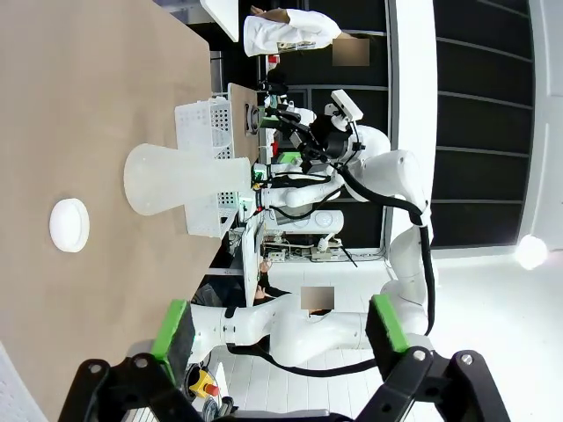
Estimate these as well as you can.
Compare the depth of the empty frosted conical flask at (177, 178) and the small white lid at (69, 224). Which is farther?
empty frosted conical flask

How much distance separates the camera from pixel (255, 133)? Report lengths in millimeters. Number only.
2530

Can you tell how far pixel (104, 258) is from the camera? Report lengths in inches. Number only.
13.4

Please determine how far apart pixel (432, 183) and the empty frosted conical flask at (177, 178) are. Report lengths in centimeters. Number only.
479.5

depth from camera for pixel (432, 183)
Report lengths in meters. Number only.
4.490

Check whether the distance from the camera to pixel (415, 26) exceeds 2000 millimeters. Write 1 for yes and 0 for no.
1

